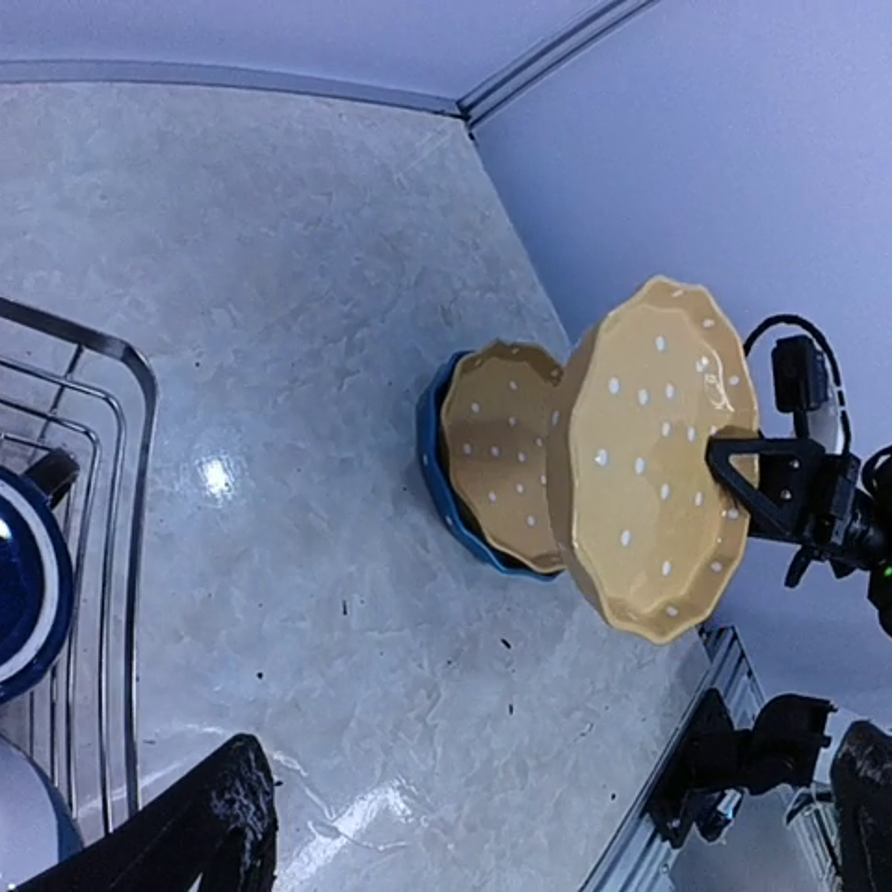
Q1. Considering the rack at (39, 381) and the navy mug, which is farther from the gripper's fingertip position?
A1. The rack

Q2. Please identify whether the blue plate at (452, 511) or the cream bird-patterned plate at (649, 534) is farther from the gripper's fingertips.
A2. The blue plate

